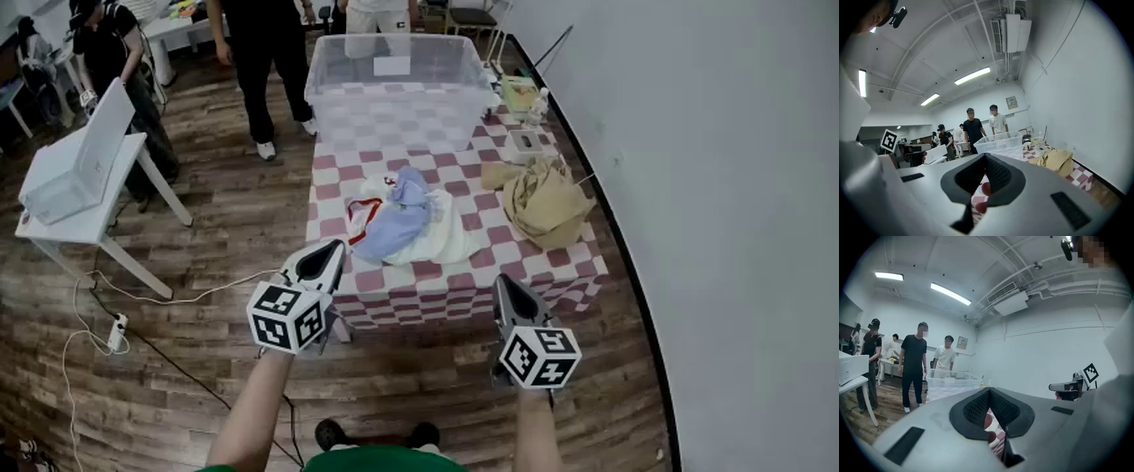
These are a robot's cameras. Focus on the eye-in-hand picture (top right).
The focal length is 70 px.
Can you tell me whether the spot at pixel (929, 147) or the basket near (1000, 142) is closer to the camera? spot at pixel (929, 147)
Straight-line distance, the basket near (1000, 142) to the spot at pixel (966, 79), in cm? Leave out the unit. 214.3
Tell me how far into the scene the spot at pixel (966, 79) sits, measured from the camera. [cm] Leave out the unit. 200.3
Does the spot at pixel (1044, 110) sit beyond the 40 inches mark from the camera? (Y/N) Y
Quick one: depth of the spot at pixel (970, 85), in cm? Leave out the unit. 305.1
